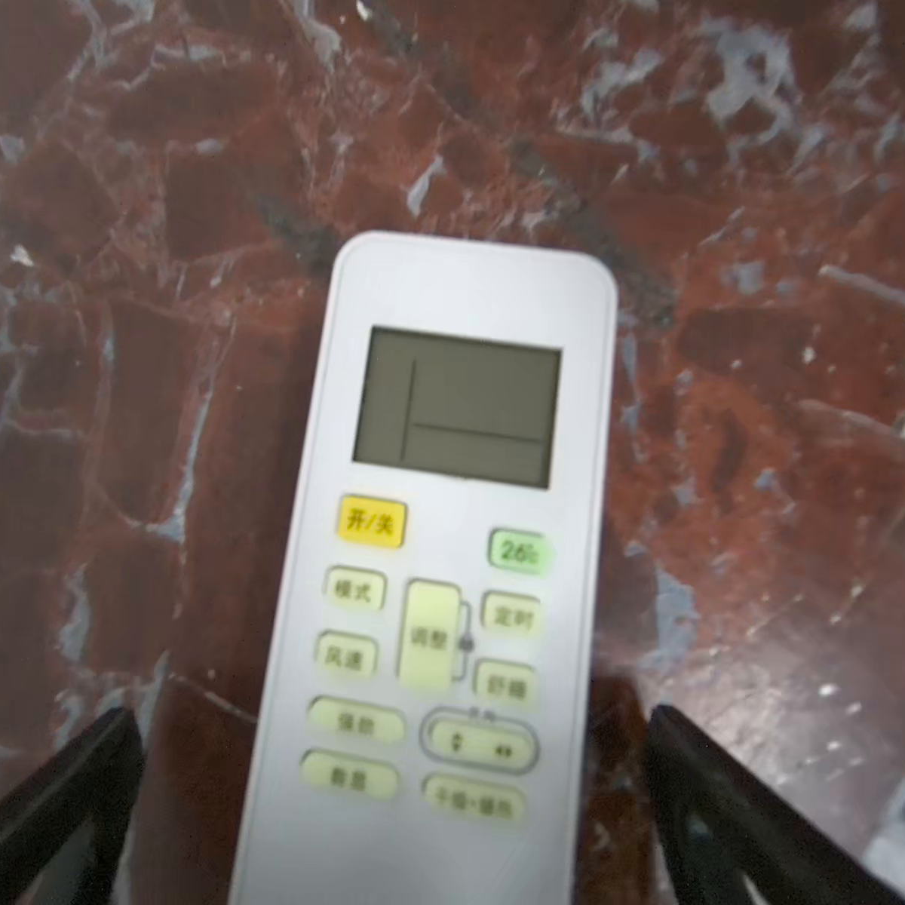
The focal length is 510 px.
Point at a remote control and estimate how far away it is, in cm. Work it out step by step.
Location: (454, 549)
Endpoints: (283, 566), (594, 590)
Span in the image = √((594 - 283)² + (590 - 566)²) = 312 px
Real span ≈ 5.6 cm
Depth = focal length × real span / span in the image = 510 × 5.6 / 312 = 9.2 cm
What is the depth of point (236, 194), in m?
0.123
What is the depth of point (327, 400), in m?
0.098
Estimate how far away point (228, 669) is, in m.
0.106
